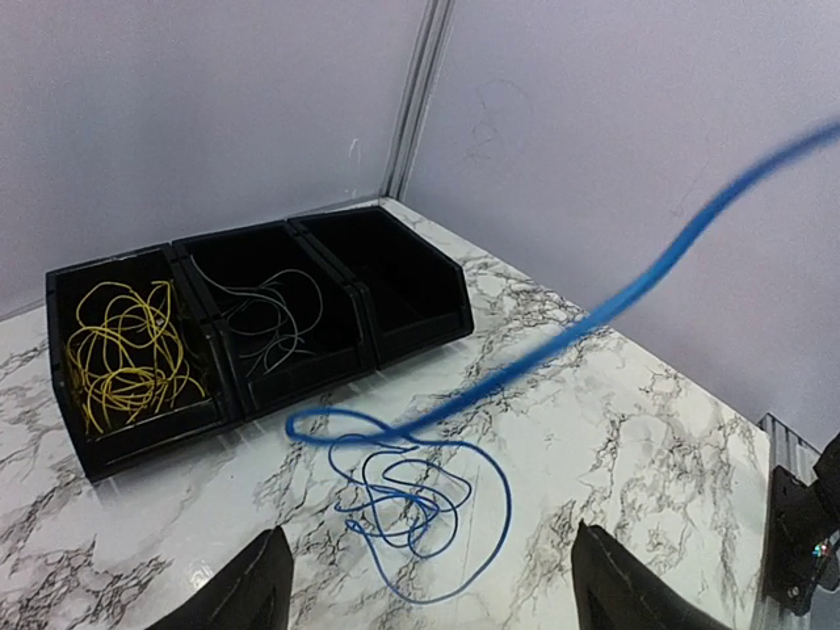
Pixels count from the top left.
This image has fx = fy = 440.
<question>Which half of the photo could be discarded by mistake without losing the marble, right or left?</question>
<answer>left</answer>
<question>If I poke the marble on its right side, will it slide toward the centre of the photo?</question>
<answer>yes</answer>
